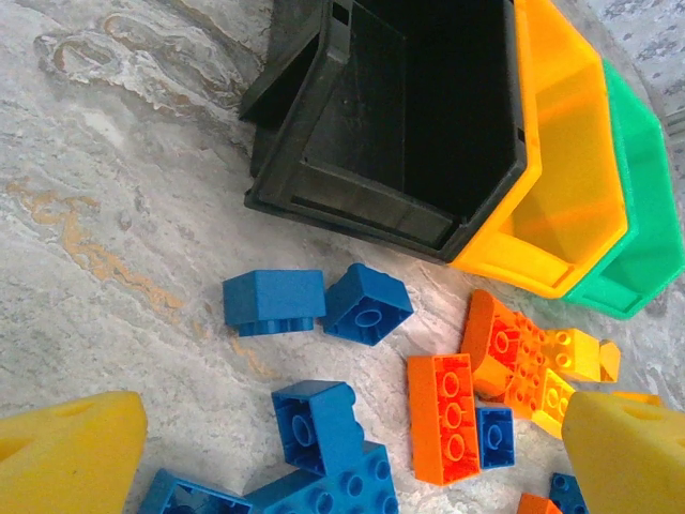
With pixel x growing to the right, is the gripper's x-coordinate larger or smaller than the small blue brick at x=172, y=495's in the camera image?
larger
If the aim is to nudge the blue lego at x=367, y=304 so it ends up further from the small blue brick at x=172, y=495, should the gripper contact the blue lego at x=367, y=304 on its right or left side from the camera's perspective?
left
